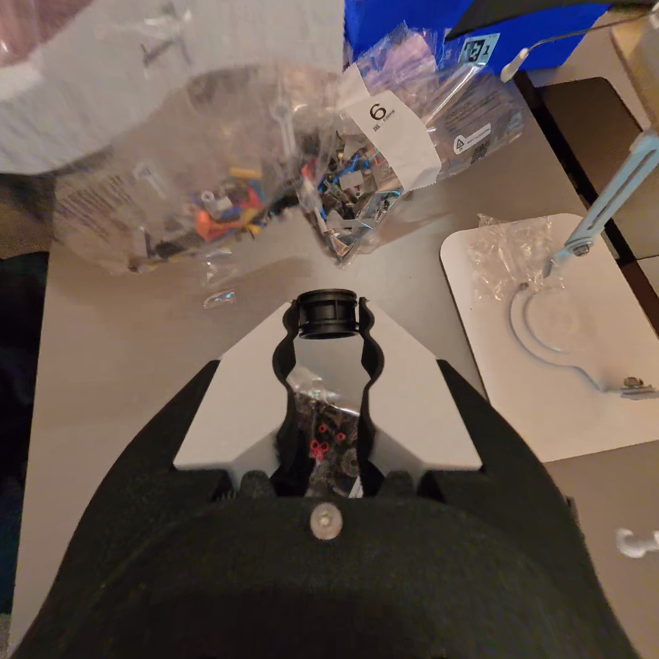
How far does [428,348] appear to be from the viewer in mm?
262

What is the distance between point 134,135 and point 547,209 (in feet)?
1.23

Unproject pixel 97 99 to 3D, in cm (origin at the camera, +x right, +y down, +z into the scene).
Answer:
(-9.5, -9.5, 11.4)

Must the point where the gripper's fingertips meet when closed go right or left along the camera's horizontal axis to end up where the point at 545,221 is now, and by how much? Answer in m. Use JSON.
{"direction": "right", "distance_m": 0.227}

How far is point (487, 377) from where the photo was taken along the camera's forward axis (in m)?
0.25

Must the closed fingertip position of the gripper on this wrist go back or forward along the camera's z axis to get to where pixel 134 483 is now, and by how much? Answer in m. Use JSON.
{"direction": "back", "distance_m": 0.094}

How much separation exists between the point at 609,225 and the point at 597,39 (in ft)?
0.99

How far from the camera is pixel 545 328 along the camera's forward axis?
25.3 cm

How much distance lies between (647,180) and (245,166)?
1.456ft

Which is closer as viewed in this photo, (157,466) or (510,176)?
(157,466)

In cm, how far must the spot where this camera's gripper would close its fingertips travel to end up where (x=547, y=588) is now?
12.7

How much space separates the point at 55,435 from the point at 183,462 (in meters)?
0.29

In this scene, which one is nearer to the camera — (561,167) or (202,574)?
(202,574)

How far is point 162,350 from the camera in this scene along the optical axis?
10.48 inches

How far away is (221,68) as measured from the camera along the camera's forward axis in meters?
0.11

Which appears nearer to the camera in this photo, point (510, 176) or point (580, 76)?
point (510, 176)

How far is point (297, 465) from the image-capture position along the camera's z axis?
0.23 meters

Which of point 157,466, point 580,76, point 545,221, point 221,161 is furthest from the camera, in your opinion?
point 580,76

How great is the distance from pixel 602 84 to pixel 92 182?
568 mm

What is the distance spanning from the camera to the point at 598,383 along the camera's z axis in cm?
24.1

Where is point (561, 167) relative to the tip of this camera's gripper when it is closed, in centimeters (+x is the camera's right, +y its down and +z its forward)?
(26.6, -17.1, 16.5)

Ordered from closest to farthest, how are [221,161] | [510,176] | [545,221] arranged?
[221,161]
[545,221]
[510,176]

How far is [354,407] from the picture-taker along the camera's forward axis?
0.25m

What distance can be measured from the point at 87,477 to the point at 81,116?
0.27 m

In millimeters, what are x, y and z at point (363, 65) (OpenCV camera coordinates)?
(36, -281, 294)

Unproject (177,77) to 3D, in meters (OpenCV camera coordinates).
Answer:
(-0.061, -0.101, 0.111)

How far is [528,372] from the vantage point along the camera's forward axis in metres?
0.25
